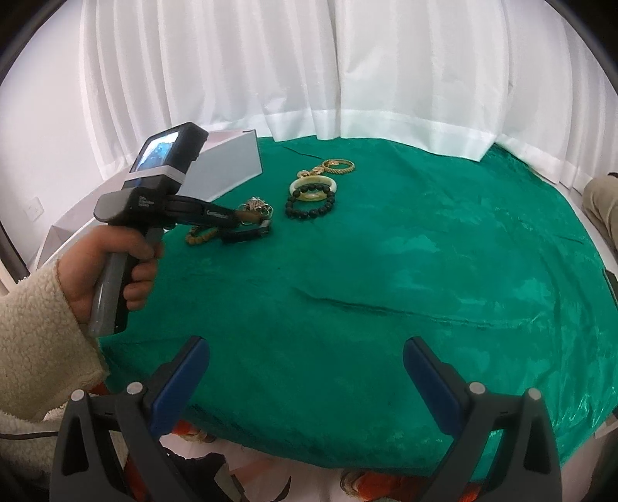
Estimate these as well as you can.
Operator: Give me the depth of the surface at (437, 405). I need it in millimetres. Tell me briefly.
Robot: Roughly 69 mm from the viewpoint.
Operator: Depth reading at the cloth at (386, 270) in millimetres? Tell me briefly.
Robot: Roughly 231 mm from the viewpoint.
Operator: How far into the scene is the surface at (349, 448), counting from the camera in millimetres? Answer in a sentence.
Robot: I'd estimate 129 mm.
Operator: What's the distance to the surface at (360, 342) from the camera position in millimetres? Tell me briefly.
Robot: 181 mm.
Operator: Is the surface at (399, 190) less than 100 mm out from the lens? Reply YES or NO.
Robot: NO
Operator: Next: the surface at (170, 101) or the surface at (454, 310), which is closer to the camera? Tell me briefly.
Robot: The surface at (454, 310), it seems.
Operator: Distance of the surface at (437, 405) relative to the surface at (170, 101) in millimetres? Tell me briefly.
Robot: roughly 977 mm
